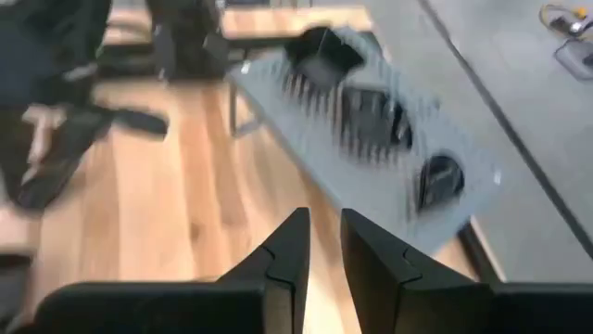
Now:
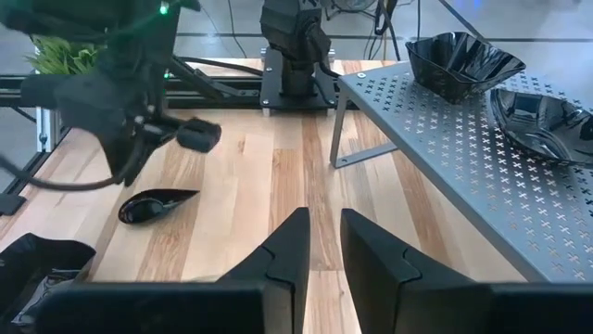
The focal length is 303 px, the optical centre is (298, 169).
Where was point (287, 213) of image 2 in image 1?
[200, 185]
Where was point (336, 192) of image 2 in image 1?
[239, 159]
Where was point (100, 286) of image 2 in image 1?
on the gripper
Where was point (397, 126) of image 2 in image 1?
[278, 120]
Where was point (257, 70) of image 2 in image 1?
[144, 27]
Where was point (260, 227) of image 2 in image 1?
[179, 201]
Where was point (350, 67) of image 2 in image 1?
[243, 23]
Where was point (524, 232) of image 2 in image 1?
[352, 200]
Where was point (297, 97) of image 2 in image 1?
[193, 66]
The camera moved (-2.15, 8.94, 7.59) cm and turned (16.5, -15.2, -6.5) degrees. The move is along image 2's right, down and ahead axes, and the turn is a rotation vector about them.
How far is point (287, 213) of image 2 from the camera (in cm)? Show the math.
Match in image 1: (200, 185)
Lens distortion: small
Without the rotation = (200, 185) rotated by (-16.5, 15.2, 6.5) degrees = (275, 267)
Shift in y = 267 − 213 = 54 px
Pixels from centre = 267 − 169 = 98 px
Depth = (focal length × move down − pixels from centre × move ahead) ÷ shift = (303 × 8.94 − 98 × 7.59) ÷ 54 = (2708.82 − 743.82) ÷ 54 = 1965 ÷ 54 = 36.4 cm
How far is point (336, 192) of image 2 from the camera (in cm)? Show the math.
Match in image 1: (239, 159)
Lens distortion: small
Without the rotation = (239, 159) rotated by (-16.5, 15.2, 6.5) degrees = (316, 246)
Shift in y = 246 − 192 = 54 px
Pixels from centre = 246 − 169 = 77 px
Depth = (focal length × move down − pixels from centre × move ahead) ÷ shift = (303 × 8.94 − 77 × 7.59) ÷ 54 = (2708.82 − 584.43) ÷ 54 = 2124.39 ÷ 54 = 39.3 cm
